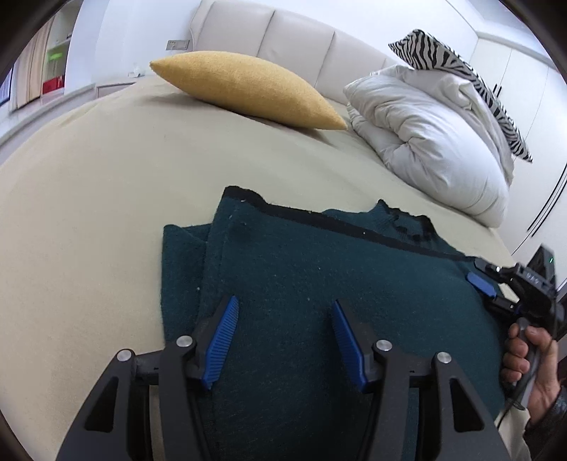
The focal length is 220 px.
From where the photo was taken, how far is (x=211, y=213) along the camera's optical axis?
157 mm

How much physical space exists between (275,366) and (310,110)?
420 millimetres

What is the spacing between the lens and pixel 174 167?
184 millimetres

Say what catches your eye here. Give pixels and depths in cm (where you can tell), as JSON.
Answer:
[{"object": "beige bed", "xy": [89, 213]}, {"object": "white duvet", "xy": [436, 142], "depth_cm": 33.0}, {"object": "zebra-striped pillow", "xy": [461, 71]}, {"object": "padded headboard", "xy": [284, 39]}, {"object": "yellow cushion", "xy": [248, 92], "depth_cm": 32.5}, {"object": "dark teal knitted garment", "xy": [319, 284], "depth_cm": 13.1}]

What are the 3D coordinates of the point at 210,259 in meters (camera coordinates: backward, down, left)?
(-0.119, 0.008, 0.041)

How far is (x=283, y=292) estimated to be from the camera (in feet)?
0.391

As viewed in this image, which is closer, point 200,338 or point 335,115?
point 200,338

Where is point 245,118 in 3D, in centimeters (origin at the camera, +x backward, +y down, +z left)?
(-34.9, -23.5, 7.0)

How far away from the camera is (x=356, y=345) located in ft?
0.247

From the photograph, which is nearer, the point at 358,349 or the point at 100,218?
the point at 358,349

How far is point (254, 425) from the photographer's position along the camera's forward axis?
68 mm

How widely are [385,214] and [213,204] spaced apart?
0.186 m

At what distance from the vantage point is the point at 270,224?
0.509 ft

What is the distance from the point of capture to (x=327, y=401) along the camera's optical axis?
0.273 feet

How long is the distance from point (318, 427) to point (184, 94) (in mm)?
632

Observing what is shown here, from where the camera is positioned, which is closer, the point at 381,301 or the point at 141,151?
the point at 381,301

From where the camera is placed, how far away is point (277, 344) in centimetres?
9.8

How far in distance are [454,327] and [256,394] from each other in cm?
17.0
